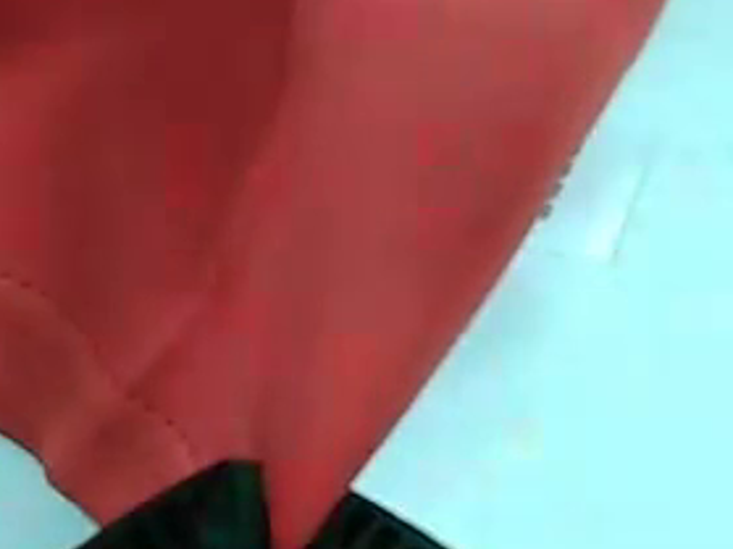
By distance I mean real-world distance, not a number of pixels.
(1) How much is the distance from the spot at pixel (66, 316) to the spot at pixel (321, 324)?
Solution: 40mm
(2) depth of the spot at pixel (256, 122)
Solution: 140mm
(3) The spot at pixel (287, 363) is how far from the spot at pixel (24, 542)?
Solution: 60mm
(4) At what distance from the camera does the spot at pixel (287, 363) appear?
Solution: 134mm
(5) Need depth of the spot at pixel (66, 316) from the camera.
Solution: 152mm
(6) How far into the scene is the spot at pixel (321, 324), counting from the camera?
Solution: 131mm
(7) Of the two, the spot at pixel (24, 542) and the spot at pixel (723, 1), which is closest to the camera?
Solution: the spot at pixel (723, 1)
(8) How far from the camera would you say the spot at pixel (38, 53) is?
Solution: 143mm
